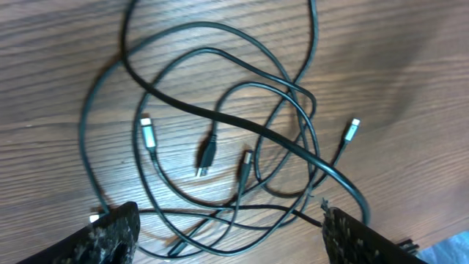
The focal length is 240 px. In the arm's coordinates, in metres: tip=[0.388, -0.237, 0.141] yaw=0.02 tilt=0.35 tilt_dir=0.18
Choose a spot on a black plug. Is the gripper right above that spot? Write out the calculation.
Black plug: at (207, 149)
Going straight down, the gripper lands at: (182, 110)
Offset right in the image ≈ 0.021 m
Offset up in the image ≈ -0.040 m
Image right, in the arm's axes = (cos(yaw), sin(yaw)) = (cos(0.02), sin(0.02)) = (1.000, 0.020)
Image up, in the arm's axes = (-sin(yaw), cos(yaw)) = (-0.020, 1.000)
Move = offset right × image right + offset up × image up = 0.021 × (1.000, 0.020) + (-0.040) × (-0.020, 1.000) = (0.022, -0.040) m
Target = tip + move = (0.388, -0.237) + (0.022, -0.040) = (0.410, -0.277) m
Distance to move = √(0.022² + (-0.040)²) = 0.046 m
Lined up (within 0.02 m)? 0.046 ≥ 0.02, so no
